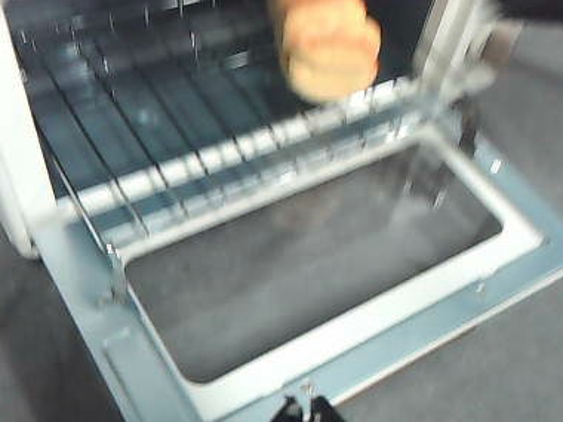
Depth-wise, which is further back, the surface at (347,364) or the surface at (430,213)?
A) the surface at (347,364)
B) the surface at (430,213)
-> B
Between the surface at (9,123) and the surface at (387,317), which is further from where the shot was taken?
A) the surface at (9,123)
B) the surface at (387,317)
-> B
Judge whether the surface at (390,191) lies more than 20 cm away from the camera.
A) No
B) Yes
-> B
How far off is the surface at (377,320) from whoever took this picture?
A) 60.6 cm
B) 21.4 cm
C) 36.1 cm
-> C
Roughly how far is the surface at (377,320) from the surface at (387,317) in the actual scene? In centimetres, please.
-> 0.6 cm
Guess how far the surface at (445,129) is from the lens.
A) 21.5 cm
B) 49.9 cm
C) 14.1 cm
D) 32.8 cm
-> B
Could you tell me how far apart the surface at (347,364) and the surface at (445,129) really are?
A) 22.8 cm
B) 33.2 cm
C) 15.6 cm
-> A
